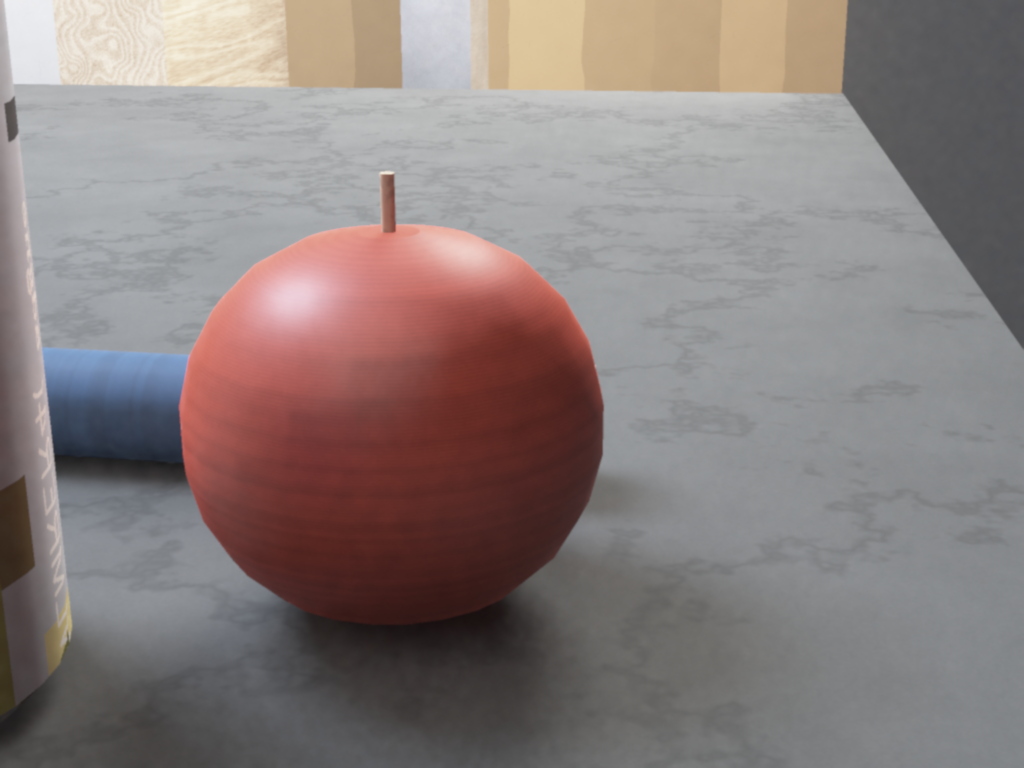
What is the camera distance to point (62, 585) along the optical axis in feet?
0.791

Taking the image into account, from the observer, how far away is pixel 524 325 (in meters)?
0.240

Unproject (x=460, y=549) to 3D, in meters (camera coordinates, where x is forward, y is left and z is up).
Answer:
(0.235, 0.008, -0.026)

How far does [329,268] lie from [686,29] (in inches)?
117.84

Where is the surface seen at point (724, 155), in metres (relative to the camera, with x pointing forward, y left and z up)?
(0.748, -0.108, 0.116)

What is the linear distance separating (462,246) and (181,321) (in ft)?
0.742

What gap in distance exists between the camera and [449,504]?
0.757 feet

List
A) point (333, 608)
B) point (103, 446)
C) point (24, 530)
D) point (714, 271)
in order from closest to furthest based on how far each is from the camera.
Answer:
point (24, 530) < point (333, 608) < point (103, 446) < point (714, 271)

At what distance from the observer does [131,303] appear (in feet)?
1.562

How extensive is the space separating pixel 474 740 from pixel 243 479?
0.181ft

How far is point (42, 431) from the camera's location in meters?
0.231

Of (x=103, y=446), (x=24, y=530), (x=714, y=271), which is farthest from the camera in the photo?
(x=714, y=271)

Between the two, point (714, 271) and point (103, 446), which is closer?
point (103, 446)

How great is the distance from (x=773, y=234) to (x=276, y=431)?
37.4cm

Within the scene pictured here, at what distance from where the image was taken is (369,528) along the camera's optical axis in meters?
0.230

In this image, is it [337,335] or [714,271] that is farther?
[714,271]

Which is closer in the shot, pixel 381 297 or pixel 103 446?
pixel 381 297

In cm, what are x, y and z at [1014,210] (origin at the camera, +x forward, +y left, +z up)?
(44.2, -15.1, 5.2)

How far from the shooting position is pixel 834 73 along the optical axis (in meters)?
3.298

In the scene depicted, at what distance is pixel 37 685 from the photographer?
231 mm

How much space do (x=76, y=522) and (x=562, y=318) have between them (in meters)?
0.122

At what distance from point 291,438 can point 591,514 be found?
3.88 inches

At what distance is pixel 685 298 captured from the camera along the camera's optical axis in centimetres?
48.0
